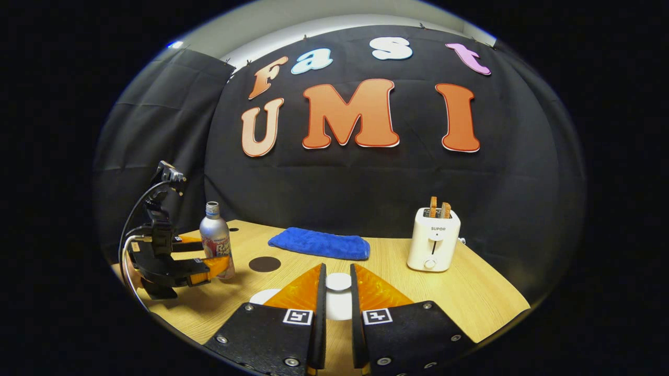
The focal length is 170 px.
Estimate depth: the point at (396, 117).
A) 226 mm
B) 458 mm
B
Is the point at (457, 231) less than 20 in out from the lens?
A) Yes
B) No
A
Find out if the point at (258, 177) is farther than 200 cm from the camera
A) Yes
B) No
B
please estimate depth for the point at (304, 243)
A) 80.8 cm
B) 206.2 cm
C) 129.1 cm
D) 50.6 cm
D
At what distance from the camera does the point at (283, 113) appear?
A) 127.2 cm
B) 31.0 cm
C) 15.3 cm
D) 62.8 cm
D
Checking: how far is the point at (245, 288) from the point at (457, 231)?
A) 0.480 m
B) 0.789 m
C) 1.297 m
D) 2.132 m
A
